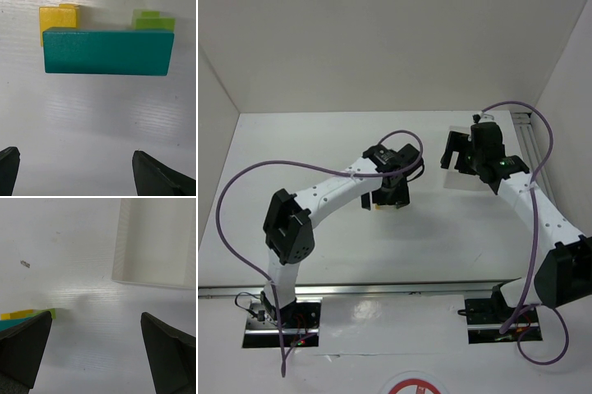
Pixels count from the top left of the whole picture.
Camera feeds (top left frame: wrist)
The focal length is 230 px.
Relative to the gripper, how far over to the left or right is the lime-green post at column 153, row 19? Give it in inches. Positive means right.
+2.0

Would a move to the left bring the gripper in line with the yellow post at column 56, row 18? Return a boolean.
True

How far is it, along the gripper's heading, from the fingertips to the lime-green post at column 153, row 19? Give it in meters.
0.063

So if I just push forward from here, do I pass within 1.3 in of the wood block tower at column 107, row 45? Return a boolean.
False

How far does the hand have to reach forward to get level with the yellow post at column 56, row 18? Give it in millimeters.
68

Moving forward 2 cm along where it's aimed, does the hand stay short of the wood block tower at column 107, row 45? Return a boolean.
True

